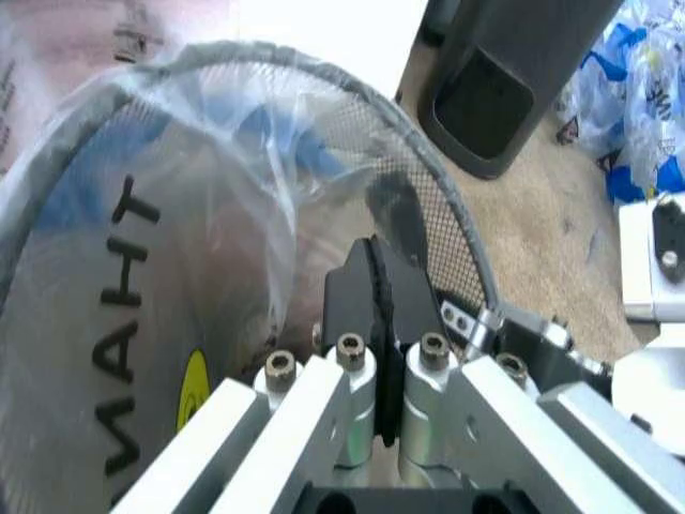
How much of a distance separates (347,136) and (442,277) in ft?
0.308

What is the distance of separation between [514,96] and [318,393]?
0.676 meters

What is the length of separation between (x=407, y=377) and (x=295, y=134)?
0.477 ft

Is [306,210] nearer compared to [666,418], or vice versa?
[666,418]

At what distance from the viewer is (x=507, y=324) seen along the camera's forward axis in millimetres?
186

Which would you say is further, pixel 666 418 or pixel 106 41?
pixel 106 41

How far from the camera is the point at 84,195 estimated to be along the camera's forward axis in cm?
13.2

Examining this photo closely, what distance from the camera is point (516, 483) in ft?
0.207

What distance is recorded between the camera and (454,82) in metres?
0.661

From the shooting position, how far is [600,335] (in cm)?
62.5

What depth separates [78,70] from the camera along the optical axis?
29.2 cm

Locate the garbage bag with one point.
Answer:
(118, 322)

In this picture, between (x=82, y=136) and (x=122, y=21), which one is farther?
(x=122, y=21)

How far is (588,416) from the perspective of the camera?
0.218ft

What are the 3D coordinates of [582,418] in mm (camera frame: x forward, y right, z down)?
(66, 47, 23)

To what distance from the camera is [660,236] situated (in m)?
0.137

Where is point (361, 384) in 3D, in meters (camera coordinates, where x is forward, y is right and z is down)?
(0.086, 0.005, 0.023)

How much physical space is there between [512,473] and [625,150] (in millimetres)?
973
